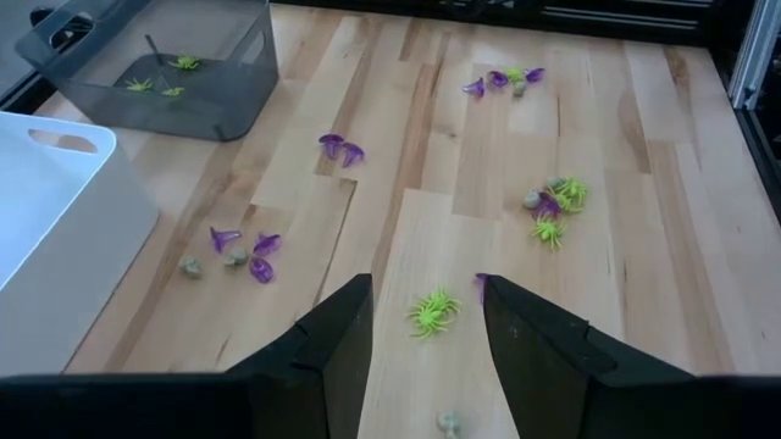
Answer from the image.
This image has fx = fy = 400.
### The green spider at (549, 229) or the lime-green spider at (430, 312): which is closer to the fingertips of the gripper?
lime-green spider

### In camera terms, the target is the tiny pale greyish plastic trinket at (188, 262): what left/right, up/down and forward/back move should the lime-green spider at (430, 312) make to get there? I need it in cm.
18.6 left, 3.4 up, 2.1 forward

